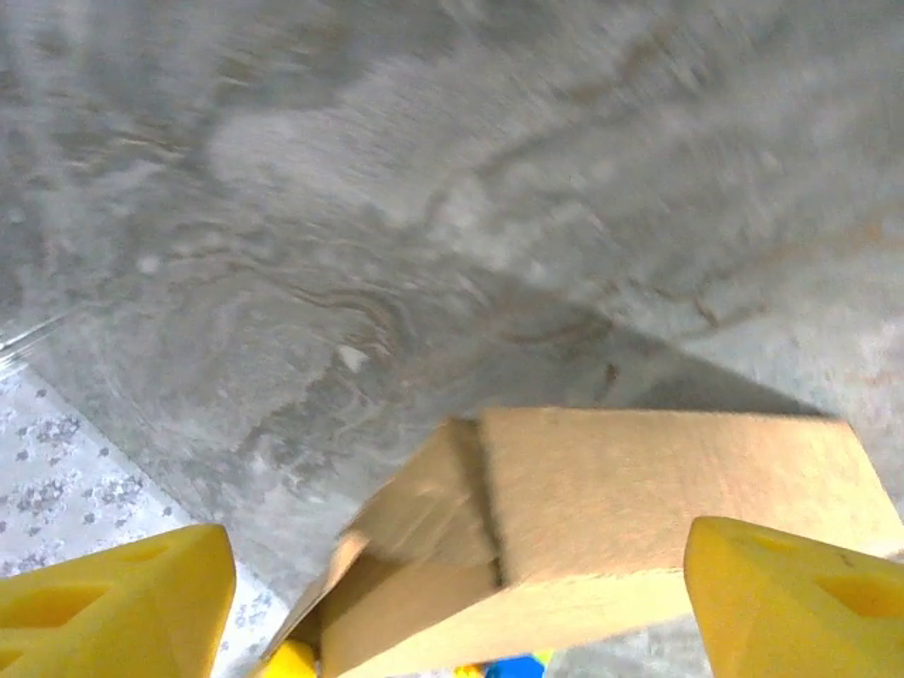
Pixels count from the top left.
To be in line with the cardboard at (531, 528), the fingertips should slide 1.7 cm to the right.
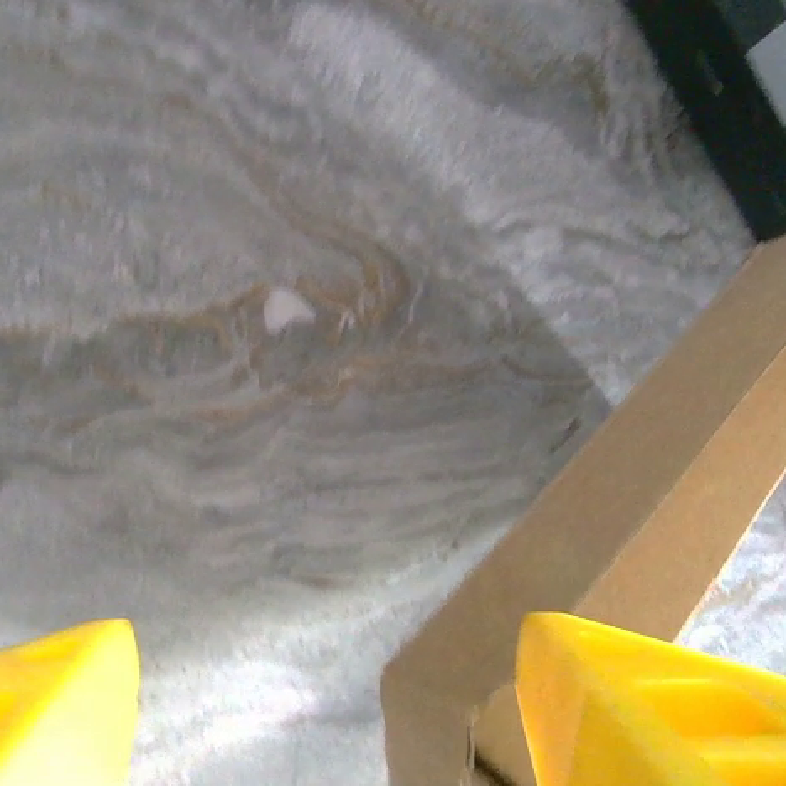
To be in line with the box at (751, 68), the fingertips should slide 20.2 cm to the right.
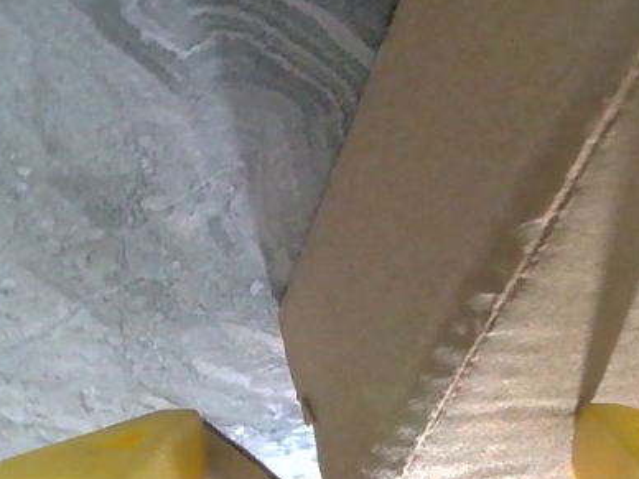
To be in line with the box at (611, 185), the fingertips should slide 2.4 cm to the right.
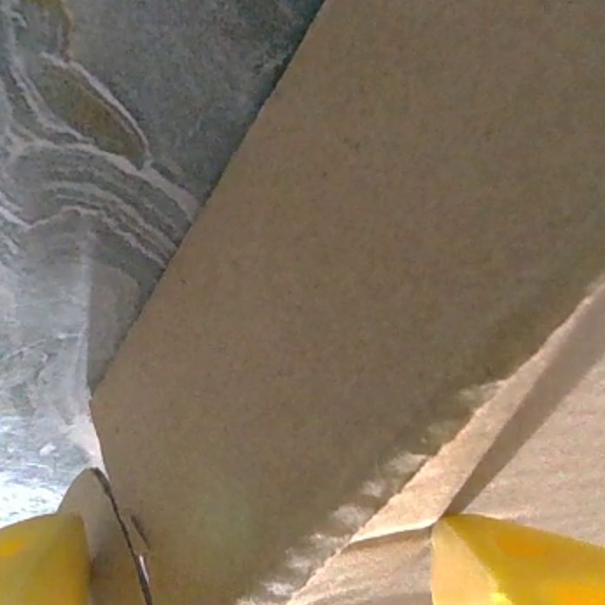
To be in line with the cardboard at (541, 60), the fingertips should slide 2.2 cm to the right.
